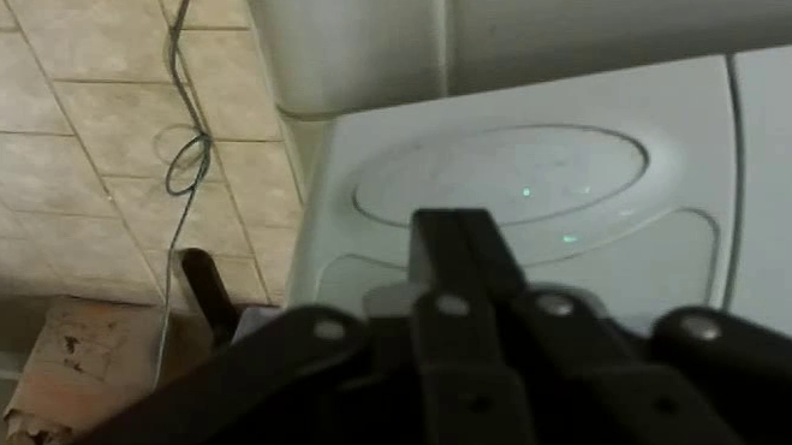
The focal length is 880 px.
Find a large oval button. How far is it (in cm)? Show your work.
Location: (533, 171)
Edge pixels: (354, 198), (644, 156)
Size in the image = sqrt((644 - 354)**2 + (198 - 156)**2) = 293 px
True size ~ 6.3 cm
Distance = focal length * true size / size in the image = 880 * 6.3 / 293 = 18.9 cm
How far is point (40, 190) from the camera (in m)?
2.18
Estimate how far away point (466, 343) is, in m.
0.12
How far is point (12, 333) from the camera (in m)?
2.84
